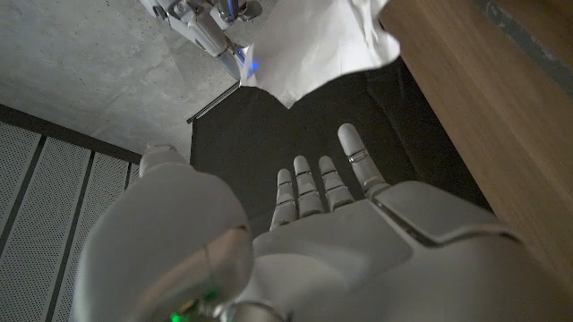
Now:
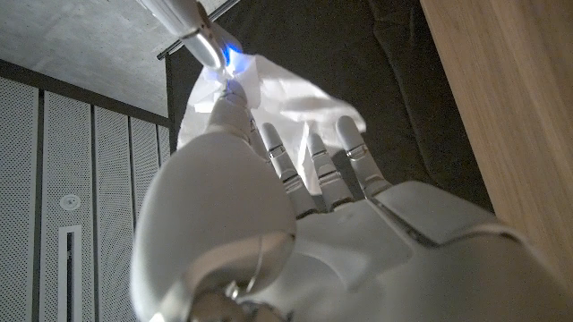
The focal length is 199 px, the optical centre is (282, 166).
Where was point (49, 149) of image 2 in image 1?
[88, 201]
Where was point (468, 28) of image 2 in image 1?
[444, 78]
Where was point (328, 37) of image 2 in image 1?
[327, 96]
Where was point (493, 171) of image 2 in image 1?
[505, 211]
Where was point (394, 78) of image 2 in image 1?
[389, 126]
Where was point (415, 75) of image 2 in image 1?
[410, 122]
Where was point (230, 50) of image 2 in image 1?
moved
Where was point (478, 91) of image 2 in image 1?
[468, 131]
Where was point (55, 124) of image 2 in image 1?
[97, 179]
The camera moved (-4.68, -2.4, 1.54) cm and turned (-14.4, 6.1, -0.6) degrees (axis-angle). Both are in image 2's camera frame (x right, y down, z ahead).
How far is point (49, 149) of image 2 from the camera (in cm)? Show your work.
In image 1: (88, 201)
Lens distortion: small
With the camera's turn undone = (88, 201) rotated by (14.4, -6.1, 0.6) degrees = (45, 149)
Parallax in x = 45 - 49 = -4 px, too small to triangulate
Depth ≈ 99.7 cm
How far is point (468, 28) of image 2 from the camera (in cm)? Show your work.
In image 1: (444, 78)
Lens distortion: small, but non-square pixels can throw off triangulation
Depth ≈ 32.9 cm
